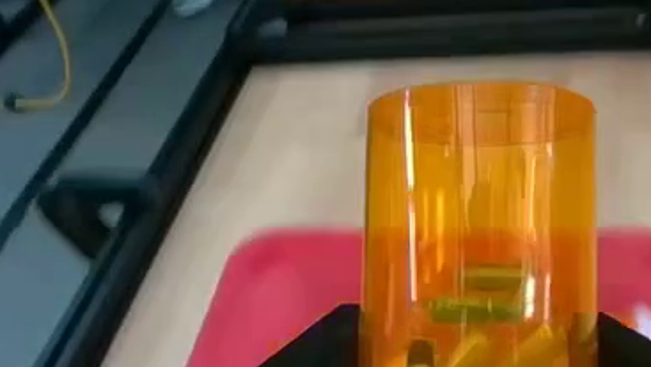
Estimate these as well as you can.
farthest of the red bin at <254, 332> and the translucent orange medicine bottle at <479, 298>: The red bin
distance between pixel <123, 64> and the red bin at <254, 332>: 82.7 inches
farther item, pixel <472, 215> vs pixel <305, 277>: Pixel <305, 277>
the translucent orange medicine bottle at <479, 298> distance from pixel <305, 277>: 7.4 inches
